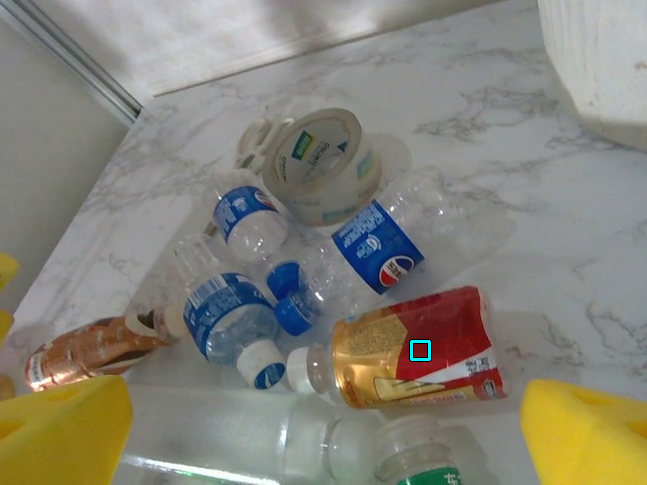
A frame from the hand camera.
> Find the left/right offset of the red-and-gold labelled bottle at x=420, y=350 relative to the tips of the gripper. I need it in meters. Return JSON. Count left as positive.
{"left_m": -0.050}
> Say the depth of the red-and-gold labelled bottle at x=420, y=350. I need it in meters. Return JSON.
{"value_m": 0.210}
